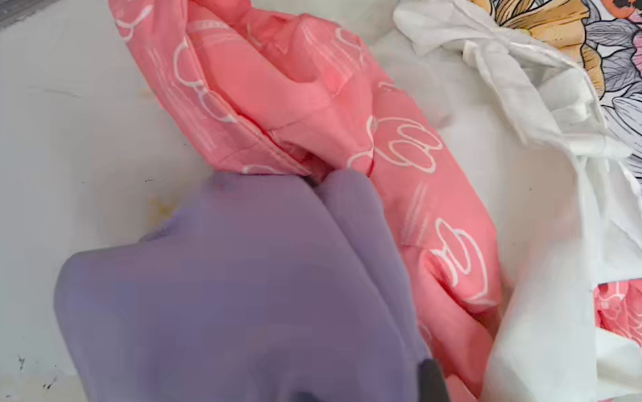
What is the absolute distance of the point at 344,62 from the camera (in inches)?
8.88

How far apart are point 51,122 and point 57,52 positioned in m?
0.050

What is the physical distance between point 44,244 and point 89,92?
9.8 centimetres

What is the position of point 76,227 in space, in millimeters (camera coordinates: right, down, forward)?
(-143, 11, 317)

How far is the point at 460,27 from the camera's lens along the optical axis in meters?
0.403

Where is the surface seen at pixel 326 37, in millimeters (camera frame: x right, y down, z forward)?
(4, -78, 229)

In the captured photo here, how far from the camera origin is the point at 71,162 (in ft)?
1.068

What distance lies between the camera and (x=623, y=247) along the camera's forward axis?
0.324m

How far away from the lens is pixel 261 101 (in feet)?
0.644

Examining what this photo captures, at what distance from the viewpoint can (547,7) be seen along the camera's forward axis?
0.451 metres

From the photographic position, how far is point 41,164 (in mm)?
319

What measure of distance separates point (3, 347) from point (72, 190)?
0.084 meters

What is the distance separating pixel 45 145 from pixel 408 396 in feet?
1.010

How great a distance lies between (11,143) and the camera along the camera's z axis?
0.317 m

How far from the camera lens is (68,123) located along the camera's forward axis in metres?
0.332

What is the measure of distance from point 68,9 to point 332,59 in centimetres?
23.5

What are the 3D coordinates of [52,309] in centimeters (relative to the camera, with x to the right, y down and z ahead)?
(-14.4, 5.3, 30.0)
